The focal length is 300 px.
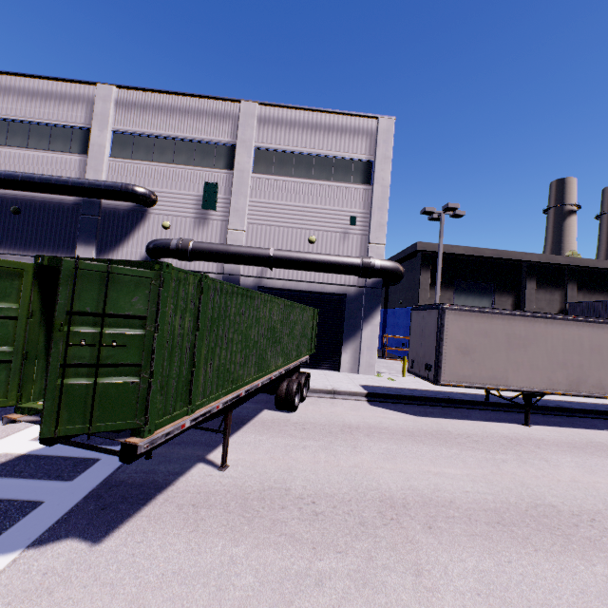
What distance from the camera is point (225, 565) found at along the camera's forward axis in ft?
12.3

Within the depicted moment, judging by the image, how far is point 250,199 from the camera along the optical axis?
1734 centimetres

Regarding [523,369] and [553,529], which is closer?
[553,529]

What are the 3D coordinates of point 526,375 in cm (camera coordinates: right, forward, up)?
(780, 1065, -251)

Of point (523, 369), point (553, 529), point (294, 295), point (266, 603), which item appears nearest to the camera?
point (266, 603)

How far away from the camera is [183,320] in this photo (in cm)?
430

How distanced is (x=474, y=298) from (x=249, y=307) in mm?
27841

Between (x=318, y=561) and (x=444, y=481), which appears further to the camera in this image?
(x=444, y=481)

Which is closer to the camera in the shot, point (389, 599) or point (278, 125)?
point (389, 599)

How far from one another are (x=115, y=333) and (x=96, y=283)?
60 centimetres

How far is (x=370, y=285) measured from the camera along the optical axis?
1725 cm

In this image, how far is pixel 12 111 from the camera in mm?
16906

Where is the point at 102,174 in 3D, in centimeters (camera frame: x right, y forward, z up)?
(-1115, 1680, 716)

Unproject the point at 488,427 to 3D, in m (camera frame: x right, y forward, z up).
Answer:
(6.26, 10.30, -4.17)

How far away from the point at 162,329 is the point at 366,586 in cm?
395

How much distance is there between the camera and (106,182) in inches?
627

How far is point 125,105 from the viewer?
17.2m

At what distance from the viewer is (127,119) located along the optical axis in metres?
17.2

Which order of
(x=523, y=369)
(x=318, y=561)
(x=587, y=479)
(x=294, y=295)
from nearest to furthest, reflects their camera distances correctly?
(x=318, y=561), (x=587, y=479), (x=523, y=369), (x=294, y=295)

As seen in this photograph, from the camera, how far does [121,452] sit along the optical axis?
150 inches

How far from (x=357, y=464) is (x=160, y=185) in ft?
56.7

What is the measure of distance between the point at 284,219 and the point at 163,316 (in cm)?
1447

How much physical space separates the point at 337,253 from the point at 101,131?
48.6 ft
